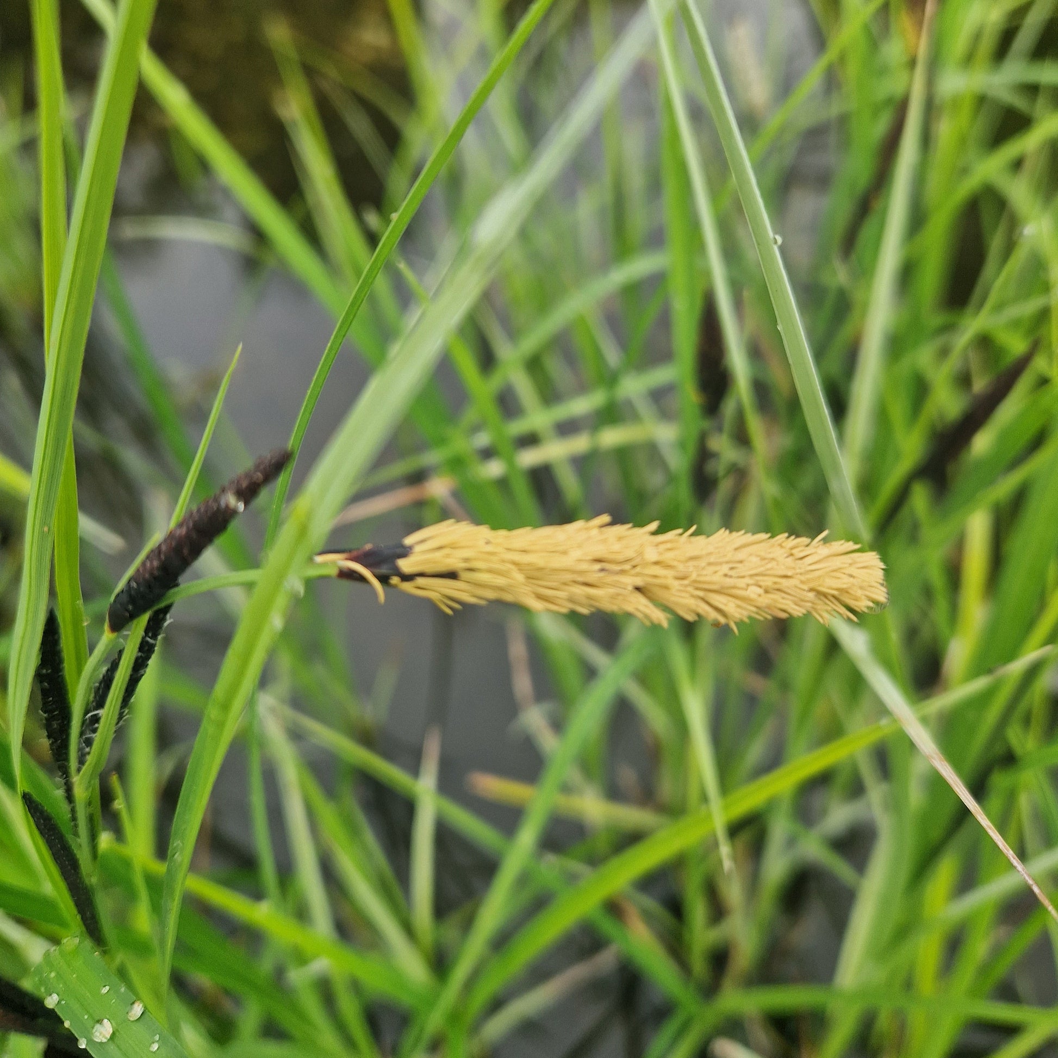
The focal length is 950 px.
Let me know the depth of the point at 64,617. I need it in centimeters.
8.6 cm
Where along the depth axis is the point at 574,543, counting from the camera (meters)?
0.066 m
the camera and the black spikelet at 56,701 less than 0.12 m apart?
yes
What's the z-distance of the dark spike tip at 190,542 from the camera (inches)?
2.8 in
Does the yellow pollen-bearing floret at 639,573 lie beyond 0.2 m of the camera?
no
